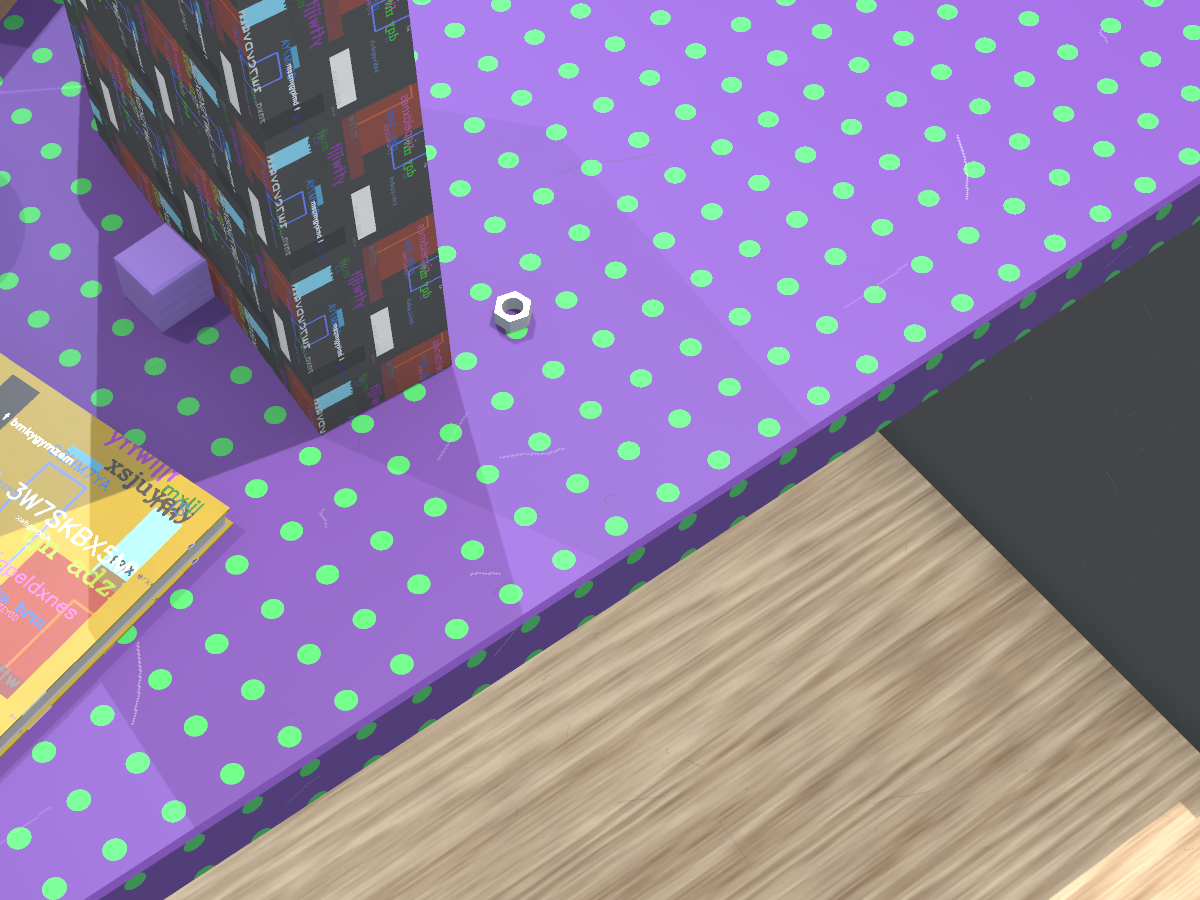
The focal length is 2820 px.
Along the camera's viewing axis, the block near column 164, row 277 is 1045 millimetres out.
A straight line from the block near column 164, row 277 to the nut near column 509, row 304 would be 129 millimetres long.
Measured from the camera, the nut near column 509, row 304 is 1061 millimetres away.
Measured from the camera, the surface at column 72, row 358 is 1056 millimetres away.
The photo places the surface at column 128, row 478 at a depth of 1011 millimetres.
